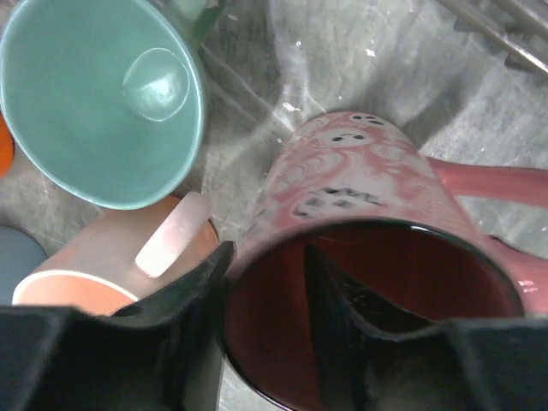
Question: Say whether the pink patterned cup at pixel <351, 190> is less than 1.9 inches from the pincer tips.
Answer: No.

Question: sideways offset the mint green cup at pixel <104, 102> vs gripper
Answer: Left 3.6 inches.

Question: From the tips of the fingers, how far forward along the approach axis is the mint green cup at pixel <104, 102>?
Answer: 2.9 inches.

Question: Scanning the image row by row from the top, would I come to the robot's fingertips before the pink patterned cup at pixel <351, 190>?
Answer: No.

